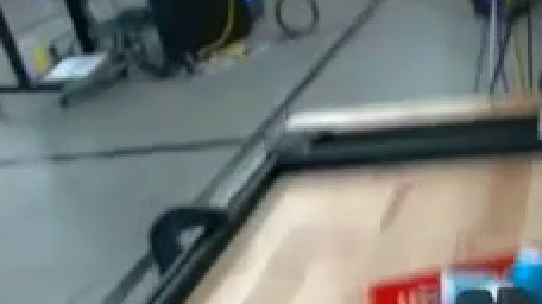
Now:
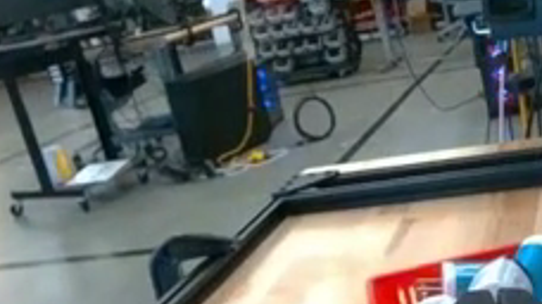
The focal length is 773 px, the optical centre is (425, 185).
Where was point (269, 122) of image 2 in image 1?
[250, 15]
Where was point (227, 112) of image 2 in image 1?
[206, 6]
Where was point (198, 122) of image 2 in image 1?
[177, 16]
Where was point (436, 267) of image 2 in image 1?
[434, 275]
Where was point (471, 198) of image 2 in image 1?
[464, 163]
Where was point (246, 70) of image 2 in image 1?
out of view
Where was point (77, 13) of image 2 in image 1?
out of view
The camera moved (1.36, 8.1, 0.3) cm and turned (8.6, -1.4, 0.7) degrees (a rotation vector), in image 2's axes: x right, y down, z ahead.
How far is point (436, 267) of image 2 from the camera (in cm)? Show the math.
In image 1: (434, 275)
Lens distortion: small
Corrected for the turn = (434, 275) rotated by (-8.6, 1.4, -0.7) degrees = (455, 395)
Disparity in y = 395 - 267 = 128 px
Pixels from centre = 395 - 185 = 210 px
Depth = (focal length * move down - pixels from centre * move ahead) / disparity = (773 * 8.1 - 210 * 0.3) / 128 = (6261.3 - 63) / 128 = 6198.3 / 128 = 48.4 cm
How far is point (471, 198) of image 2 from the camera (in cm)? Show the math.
In image 1: (464, 163)
Lens distortion: small
Corrected for the turn = (464, 163) rotated by (-8.6, 1.4, -0.7) degrees = (484, 279)
Disparity in y = 279 - 198 = 81 px
Pixels from centre = 279 - 185 = 94 px
Depth = (focal length * move down - pixels from centre * move ahead) / disparity = (773 * 8.1 - 94 * 0.3) / 81 = (6261.3 - 28.2) / 81 = 6233.1 / 81 = 77.0 cm
